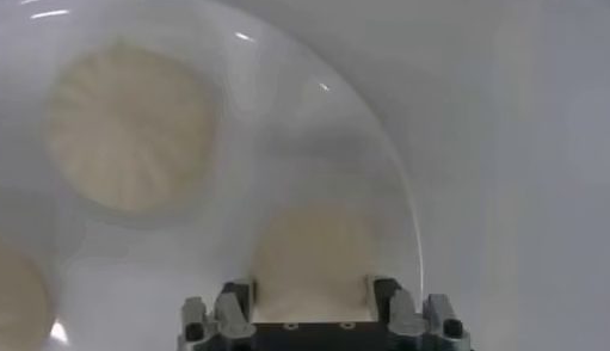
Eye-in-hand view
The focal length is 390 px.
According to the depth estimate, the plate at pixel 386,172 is 25 centimetres from the camera.
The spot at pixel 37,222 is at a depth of 19 centimetres.
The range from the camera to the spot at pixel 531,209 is 29 centimetres.
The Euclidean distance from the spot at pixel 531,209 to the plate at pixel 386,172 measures 12 centimetres.
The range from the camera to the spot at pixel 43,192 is 20 centimetres.
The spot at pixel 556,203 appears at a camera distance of 30 centimetres.
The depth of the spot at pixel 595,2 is 31 centimetres.
